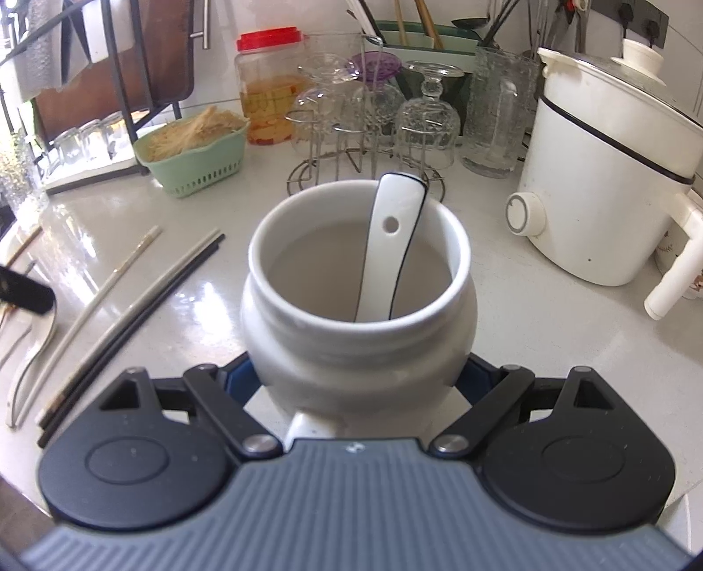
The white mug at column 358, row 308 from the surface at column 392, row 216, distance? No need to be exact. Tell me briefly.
It comes to 3 cm.

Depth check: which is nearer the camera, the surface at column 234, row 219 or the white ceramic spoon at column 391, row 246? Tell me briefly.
The white ceramic spoon at column 391, row 246 is closer to the camera.

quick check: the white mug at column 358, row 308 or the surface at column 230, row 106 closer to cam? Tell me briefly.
That would be the white mug at column 358, row 308.

